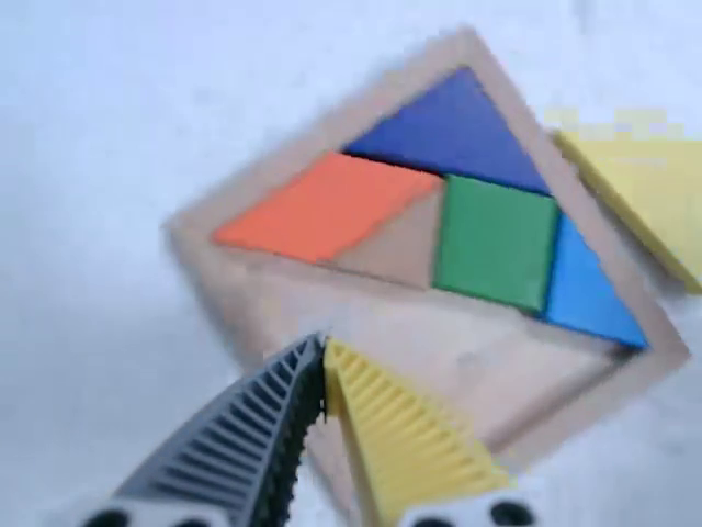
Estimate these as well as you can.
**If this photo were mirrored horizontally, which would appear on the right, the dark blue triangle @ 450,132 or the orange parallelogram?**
the orange parallelogram

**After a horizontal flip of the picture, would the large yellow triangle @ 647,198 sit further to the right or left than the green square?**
left

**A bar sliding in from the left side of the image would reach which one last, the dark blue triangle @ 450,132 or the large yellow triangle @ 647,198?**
the large yellow triangle

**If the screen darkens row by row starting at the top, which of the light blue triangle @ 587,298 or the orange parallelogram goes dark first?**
the orange parallelogram

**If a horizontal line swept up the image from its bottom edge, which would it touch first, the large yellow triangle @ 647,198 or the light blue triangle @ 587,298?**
the light blue triangle

